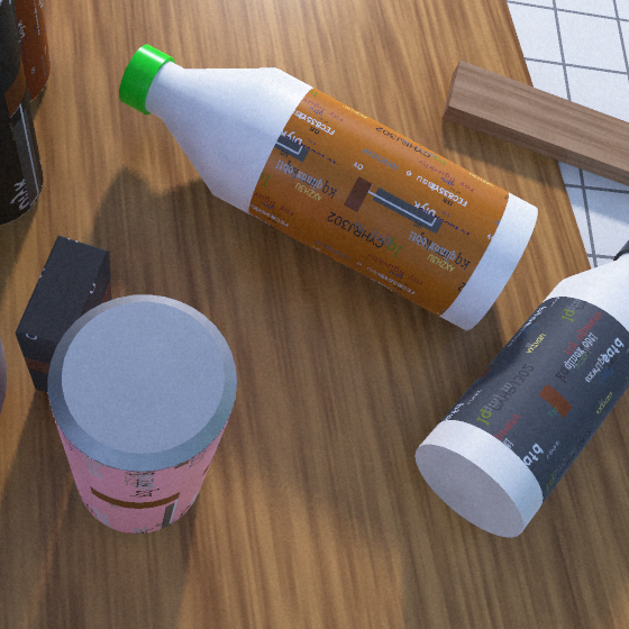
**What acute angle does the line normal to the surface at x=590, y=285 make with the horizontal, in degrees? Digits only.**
49

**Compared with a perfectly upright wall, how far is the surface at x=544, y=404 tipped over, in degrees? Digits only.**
86

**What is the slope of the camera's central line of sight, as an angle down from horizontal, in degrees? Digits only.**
64

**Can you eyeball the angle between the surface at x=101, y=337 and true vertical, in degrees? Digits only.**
90

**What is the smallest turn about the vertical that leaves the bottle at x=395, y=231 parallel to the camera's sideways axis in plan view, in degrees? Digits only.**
26

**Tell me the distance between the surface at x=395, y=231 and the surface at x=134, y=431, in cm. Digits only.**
17.3

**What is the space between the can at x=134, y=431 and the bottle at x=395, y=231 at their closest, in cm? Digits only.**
9.8

